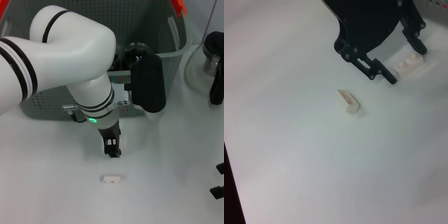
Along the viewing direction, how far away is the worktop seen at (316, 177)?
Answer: 30.6 cm.
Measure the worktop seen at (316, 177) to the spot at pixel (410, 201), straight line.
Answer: 10.6 cm.
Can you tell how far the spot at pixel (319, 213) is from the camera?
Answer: 28.2 cm.
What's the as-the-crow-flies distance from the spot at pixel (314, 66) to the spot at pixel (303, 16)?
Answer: 13.4 cm.
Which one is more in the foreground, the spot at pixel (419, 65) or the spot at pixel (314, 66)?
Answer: The spot at pixel (419, 65).
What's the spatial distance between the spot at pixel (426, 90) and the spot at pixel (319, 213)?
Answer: 16.7 cm.
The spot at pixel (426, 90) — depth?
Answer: 29.5 cm.
